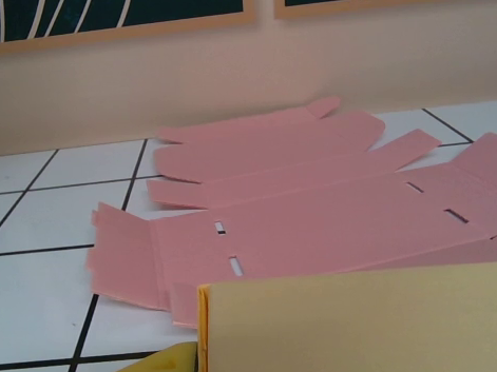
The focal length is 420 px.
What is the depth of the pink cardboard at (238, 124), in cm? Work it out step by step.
Physical size ≈ 19.5 cm
Endpoints: (161, 139), (339, 105)
Apparent size = √((339 − 161)² + (139 − 105)²) = 181 px
Depth = focal length × physical size ÷ apparent size = 420 × 19.5 ÷ 181 = 45.2 cm
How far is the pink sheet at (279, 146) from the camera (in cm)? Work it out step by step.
Physical size ≈ 21.0 cm
Endpoints: (157, 169), (384, 127)
Apparent size = √((384 − 157)² + (169 − 127)²) = 231 px
Depth = focal length × physical size ÷ apparent size = 420 × 21.0 ÷ 231 = 38.2 cm
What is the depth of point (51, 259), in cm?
27.9
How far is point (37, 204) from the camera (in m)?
0.352
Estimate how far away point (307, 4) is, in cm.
42.8
